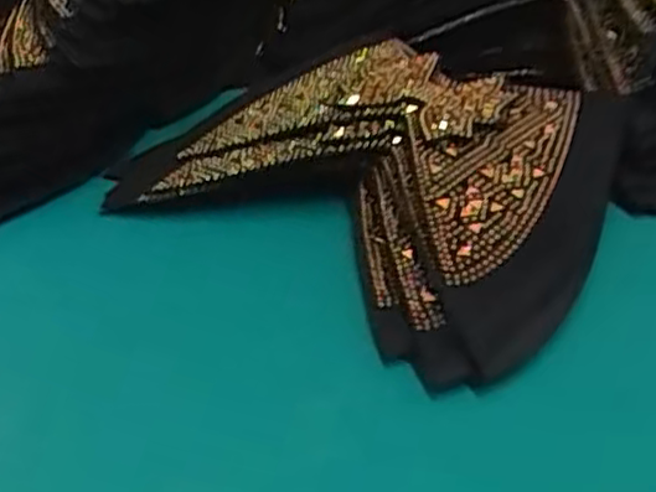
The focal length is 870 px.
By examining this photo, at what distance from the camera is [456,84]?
406 millimetres

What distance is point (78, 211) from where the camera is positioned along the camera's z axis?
41.9cm

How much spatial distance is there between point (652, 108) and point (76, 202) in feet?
0.903

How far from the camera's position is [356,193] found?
1.297 ft

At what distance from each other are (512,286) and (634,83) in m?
0.148

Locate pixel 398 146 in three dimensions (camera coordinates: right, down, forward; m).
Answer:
(0.032, -0.045, 0.391)

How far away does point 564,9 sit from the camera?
1.624 feet

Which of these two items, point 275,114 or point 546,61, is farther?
point 546,61

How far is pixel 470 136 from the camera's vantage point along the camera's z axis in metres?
0.376

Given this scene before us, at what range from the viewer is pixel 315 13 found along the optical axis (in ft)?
1.948

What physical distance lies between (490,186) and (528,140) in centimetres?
3.7

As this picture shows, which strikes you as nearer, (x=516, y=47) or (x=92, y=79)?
(x=92, y=79)

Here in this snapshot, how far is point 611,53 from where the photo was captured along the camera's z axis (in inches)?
16.87

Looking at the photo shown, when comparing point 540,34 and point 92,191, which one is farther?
point 540,34

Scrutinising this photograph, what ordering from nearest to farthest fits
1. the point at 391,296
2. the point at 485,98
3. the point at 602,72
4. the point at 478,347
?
the point at 478,347, the point at 391,296, the point at 485,98, the point at 602,72

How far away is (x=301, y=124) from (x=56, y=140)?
11.8cm

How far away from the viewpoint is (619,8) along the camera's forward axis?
430 millimetres

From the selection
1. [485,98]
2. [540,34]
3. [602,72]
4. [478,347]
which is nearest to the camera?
[478,347]

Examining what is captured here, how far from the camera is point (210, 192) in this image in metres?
0.405

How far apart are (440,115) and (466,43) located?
0.474ft

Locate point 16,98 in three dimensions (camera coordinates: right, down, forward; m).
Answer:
(-0.144, -0.068, 0.401)

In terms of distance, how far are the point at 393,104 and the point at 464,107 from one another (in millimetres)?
33

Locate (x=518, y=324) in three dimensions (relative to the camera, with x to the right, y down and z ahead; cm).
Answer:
(6.7, 2.8, 30.6)
